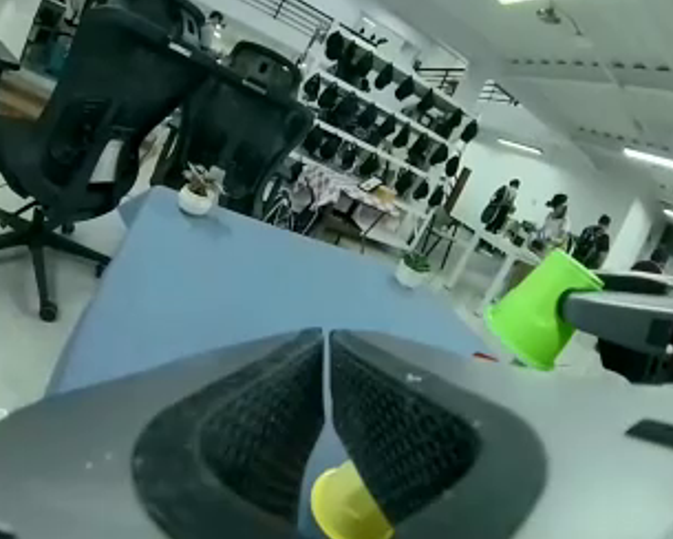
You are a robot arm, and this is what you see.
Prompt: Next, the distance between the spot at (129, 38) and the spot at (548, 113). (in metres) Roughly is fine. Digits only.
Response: 4.95

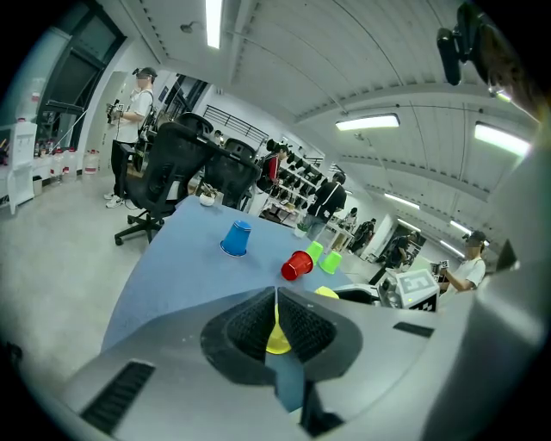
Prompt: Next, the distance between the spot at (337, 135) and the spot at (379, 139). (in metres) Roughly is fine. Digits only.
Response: 1.05

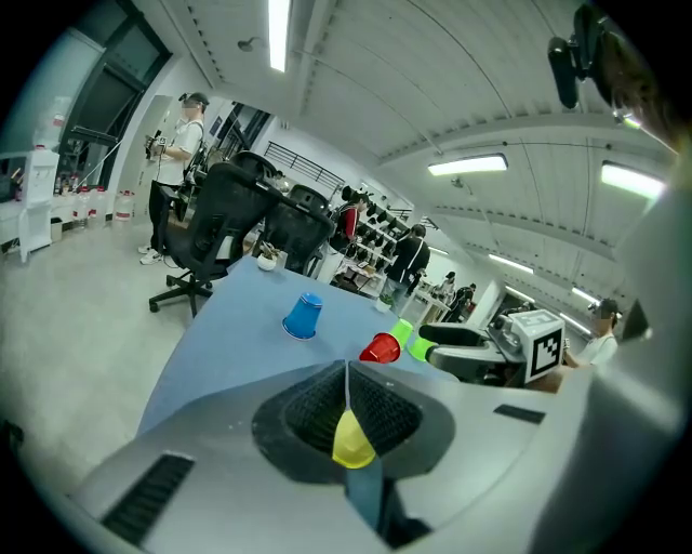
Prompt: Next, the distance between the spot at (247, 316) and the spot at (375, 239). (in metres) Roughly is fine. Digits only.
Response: 3.10

